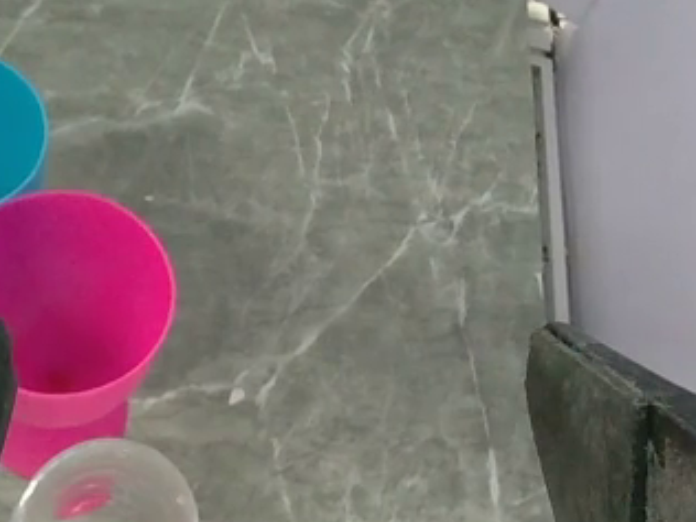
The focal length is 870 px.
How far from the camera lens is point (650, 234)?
1.842ft

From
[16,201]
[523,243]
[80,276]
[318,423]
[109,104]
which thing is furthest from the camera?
[523,243]

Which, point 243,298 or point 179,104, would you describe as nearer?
point 243,298

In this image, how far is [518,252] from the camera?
0.591 m

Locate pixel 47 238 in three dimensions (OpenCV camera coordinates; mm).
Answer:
(-123, -9, 347)

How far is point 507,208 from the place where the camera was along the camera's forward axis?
60.3cm

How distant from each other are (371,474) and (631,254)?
0.228 m

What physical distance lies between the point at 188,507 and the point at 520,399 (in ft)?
1.005

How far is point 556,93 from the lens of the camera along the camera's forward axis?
70.6 centimetres

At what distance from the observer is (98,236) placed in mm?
349

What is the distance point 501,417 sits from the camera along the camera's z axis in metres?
0.534

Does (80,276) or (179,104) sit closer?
(80,276)

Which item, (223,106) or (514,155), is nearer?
(223,106)

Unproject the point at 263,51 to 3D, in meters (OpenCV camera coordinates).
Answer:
(-0.060, -0.146, 0.598)

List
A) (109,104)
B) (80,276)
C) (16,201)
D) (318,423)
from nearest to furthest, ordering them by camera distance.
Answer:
1. (16,201)
2. (80,276)
3. (318,423)
4. (109,104)

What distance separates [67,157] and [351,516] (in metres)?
0.270

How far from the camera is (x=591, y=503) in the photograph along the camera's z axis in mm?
122

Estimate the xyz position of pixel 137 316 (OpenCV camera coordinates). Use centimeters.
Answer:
(-8.9, 2.3, 36.4)

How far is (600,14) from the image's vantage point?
26.82 inches

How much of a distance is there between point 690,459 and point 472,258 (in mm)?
485

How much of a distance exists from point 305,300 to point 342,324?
2.7 centimetres

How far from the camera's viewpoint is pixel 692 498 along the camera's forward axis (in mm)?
94

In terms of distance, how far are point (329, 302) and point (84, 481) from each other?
0.262 metres
